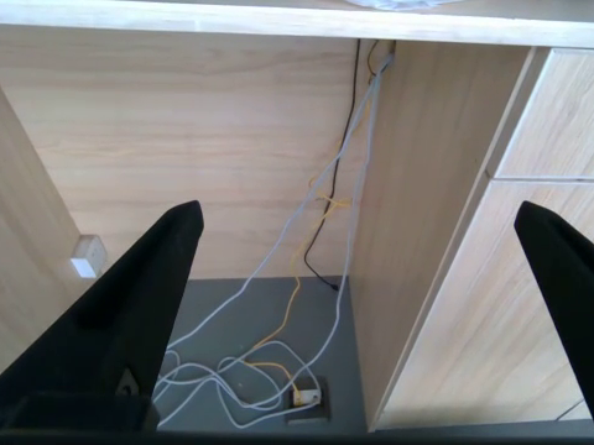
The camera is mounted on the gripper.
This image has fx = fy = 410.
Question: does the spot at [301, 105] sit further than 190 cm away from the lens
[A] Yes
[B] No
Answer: [B] No

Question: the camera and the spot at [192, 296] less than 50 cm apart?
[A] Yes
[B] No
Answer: [B] No

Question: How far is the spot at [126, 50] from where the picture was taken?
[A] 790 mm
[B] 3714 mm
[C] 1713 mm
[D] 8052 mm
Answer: [A] 790 mm

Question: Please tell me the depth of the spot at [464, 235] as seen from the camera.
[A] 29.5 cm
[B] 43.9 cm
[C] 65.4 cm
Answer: [B] 43.9 cm

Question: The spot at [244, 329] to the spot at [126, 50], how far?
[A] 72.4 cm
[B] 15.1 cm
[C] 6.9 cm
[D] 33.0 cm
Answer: [A] 72.4 cm

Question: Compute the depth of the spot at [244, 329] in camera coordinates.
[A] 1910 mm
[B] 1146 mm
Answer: [B] 1146 mm

